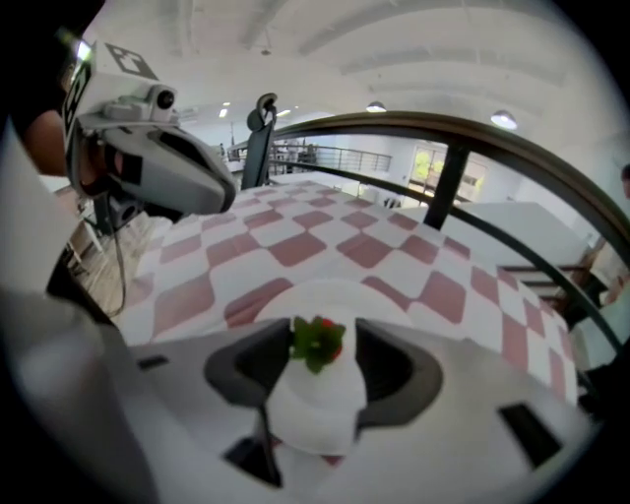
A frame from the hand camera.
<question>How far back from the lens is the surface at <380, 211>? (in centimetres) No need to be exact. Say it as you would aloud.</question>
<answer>Thirty-nine centimetres</answer>
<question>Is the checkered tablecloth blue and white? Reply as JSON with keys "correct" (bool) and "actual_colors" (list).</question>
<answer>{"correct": false, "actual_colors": ["red", "white"]}</answer>
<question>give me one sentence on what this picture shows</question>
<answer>A fisheye view from a gripper over a checkered table, with a leafy green and red item between its jaws, another gripper device at the left, and a railing and bright open room behind.</answer>
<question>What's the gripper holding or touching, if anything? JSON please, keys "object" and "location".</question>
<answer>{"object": "red strawberry with green leaves", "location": "between the two black fingertips"}</answer>
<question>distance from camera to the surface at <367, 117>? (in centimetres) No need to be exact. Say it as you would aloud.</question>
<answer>Forty centimetres</answer>
